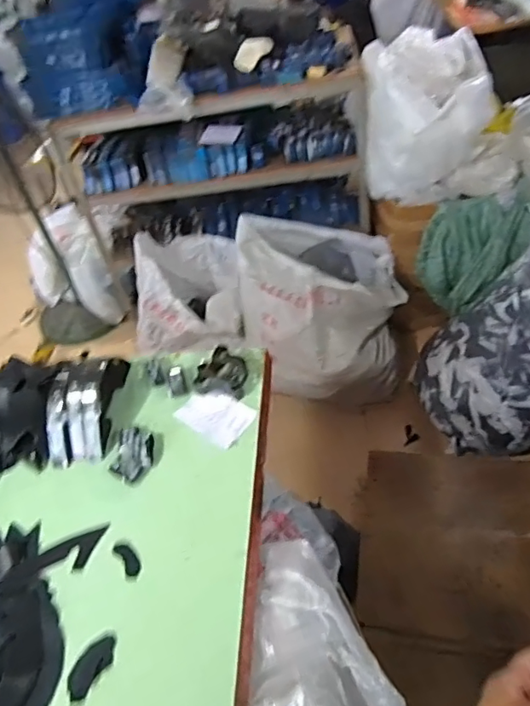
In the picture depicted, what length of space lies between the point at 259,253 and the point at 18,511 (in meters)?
1.19

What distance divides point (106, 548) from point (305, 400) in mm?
1018

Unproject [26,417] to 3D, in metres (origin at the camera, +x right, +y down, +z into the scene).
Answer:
(-0.502, 0.133, 1.107)

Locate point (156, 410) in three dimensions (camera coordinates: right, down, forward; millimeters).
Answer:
(-229, 116, 1106)

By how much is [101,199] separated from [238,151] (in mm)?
544

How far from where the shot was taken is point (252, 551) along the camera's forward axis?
0.90 metres

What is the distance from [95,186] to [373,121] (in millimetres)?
1014

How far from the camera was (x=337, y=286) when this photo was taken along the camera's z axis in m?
1.78

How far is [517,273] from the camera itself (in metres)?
1.55

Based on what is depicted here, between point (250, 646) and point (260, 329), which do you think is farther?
point (260, 329)

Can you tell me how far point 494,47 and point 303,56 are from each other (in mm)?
706

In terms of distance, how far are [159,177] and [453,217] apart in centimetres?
104.7

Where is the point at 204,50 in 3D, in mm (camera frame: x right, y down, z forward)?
(-196, -973, 1602)

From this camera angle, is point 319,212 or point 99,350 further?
point 99,350

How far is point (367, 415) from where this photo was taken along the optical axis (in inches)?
73.94

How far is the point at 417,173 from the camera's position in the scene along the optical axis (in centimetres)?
160.7

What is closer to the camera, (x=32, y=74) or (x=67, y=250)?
(x=32, y=74)

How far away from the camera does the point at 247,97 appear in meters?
1.64

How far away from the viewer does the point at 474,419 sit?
1.64 m

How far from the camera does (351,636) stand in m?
0.85

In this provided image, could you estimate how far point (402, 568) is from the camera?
1.53 m

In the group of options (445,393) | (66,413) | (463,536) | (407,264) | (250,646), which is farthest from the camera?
(407,264)

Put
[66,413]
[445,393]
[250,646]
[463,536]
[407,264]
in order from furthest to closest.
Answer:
1. [407,264]
2. [445,393]
3. [463,536]
4. [66,413]
5. [250,646]
